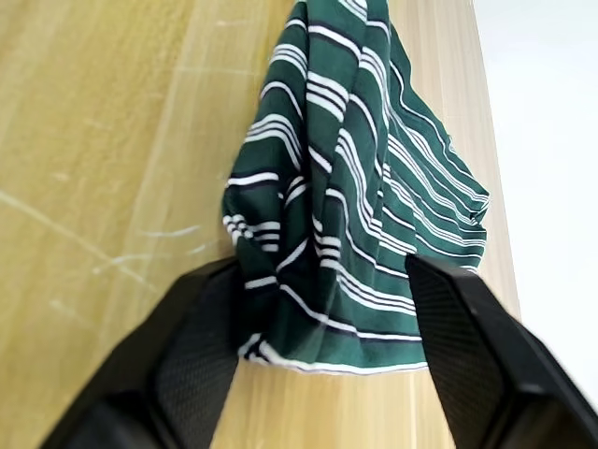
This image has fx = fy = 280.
Operator: Tell me the distance between the camera and pixel (400,232). Use cm. Reply in plain English.
Robot: The distance from the camera to pixel (400,232) is 19.3 cm.
Operator: Tell me the distance between the camera and pixel (183,212). Use cm. Reply in plain English.
Robot: The distance from the camera to pixel (183,212) is 9.9 cm.
Operator: Tell me the distance between the camera and pixel (106,282). Use cm. Reply in plain English.
Robot: The distance from the camera to pixel (106,282) is 8.7 cm.
Operator: Tell me the distance between the camera and pixel (393,173). Use cm. Reply in plain English.
Robot: The distance from the camera to pixel (393,173) is 20.4 cm.
Operator: Tell me the distance between the camera and pixel (156,169). Use cm. Reply in plain English.
Robot: The distance from the camera to pixel (156,169) is 9.7 cm.
Operator: Tell me the distance between the camera and pixel (36,29). Use cm. Reply in plain English.
Robot: The distance from the camera to pixel (36,29) is 8.5 cm.
Operator: If I'm looking through this camera, how far away is pixel (34,156) (cm)? Reply in plain English.
Robot: Pixel (34,156) appears at a camera distance of 8.3 cm.
Operator: I want to know how far pixel (156,169) is from pixel (400,232). Use cm. Reply in plain English.
Robot: Taking depth into account, pixel (156,169) and pixel (400,232) are 15.3 cm apart.
